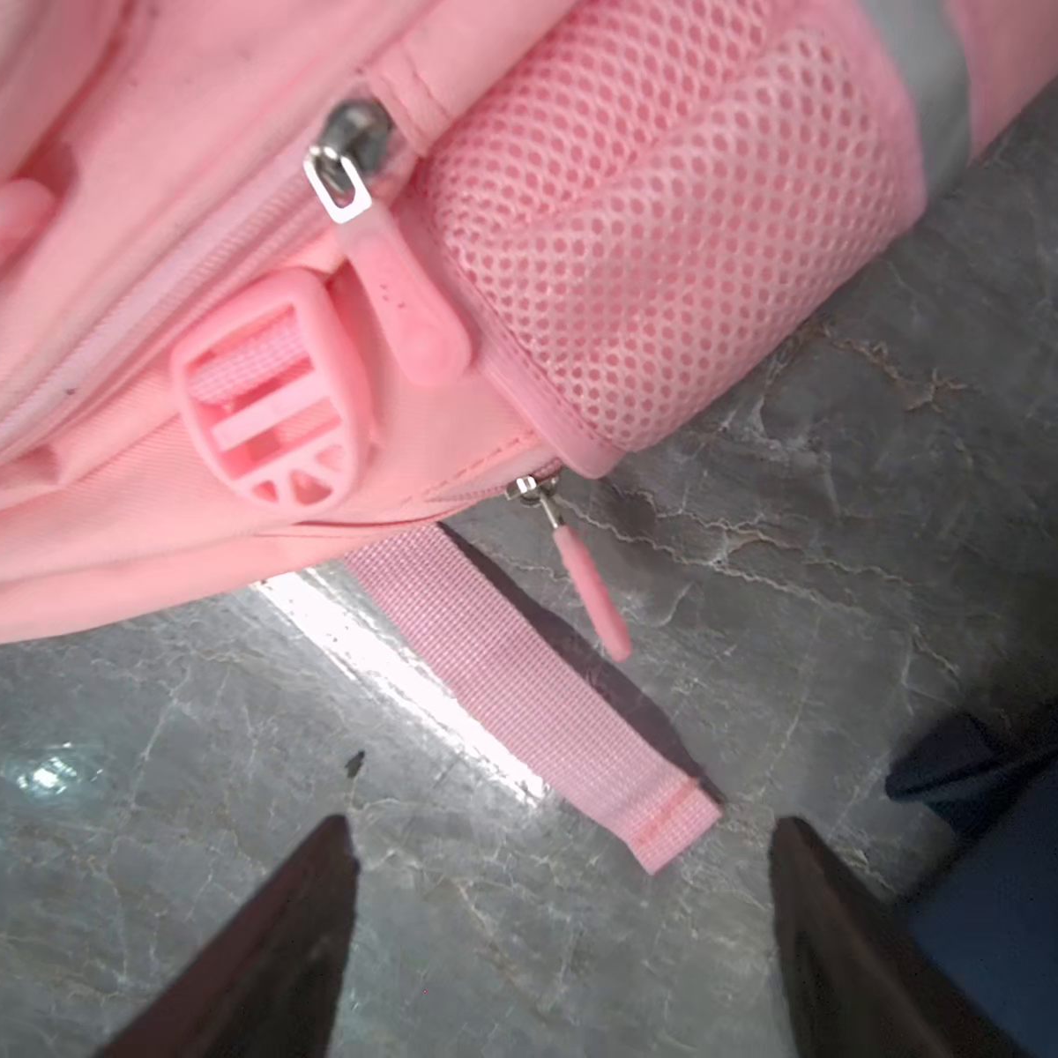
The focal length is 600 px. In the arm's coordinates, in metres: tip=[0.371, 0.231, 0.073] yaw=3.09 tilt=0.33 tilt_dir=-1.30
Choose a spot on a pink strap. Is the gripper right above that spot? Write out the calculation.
Pink strap: at (520, 697)
Spot straight below the gripper: (574, 693)
Error right in the picture ≈ -0.014 m
Error up in the picture ≈ -0.002 m
Picture right, in the arm's axes = (cos(yaw), sin(yaw)) = (cos(3.09), sin(3.09)) = (-0.999, 0.052)
Picture up, in the arm's axes = (-sin(yaw), cos(yaw)) = (-0.052, -0.999)
Move = error right × picture right + error up × picture up = -0.014 × (-0.999, 0.052) + (-0.002) × (-0.052, -0.999) = (0.014, 0.001) m
New position = tip + move = (0.371, 0.231) + (0.014, 0.001) = (0.385, 0.232) m
Distance to move = √(0.014² + 0.001²) = 0.014 m
Lined up (within 0.02 m)? 0.014 < 0.02, so yes
